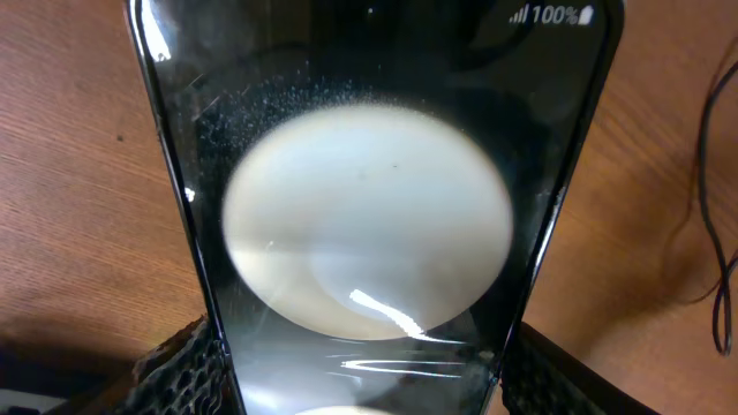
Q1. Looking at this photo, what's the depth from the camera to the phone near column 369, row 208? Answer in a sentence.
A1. The distance between the lens and the phone near column 369, row 208 is 2.9 inches.

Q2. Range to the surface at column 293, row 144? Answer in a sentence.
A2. Seen from the camera, the surface at column 293, row 144 lies at a depth of 2.7 inches.

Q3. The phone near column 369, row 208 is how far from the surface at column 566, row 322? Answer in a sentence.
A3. The Euclidean distance from the surface at column 566, row 322 to the phone near column 369, row 208 measures 14.7 inches.

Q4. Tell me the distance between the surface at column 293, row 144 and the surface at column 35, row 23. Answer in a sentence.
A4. The 3D distance between the surface at column 293, row 144 and the surface at column 35, row 23 comes to 8.4 inches.

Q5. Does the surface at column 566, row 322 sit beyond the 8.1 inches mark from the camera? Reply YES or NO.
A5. YES

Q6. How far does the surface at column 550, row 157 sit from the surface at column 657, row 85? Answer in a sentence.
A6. The segment joining the surface at column 657, row 85 and the surface at column 550, row 157 has a length of 12.6 inches.

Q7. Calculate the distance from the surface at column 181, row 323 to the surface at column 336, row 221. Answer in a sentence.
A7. Measured point to point, the surface at column 181, row 323 and the surface at column 336, row 221 are 9.5 inches apart.

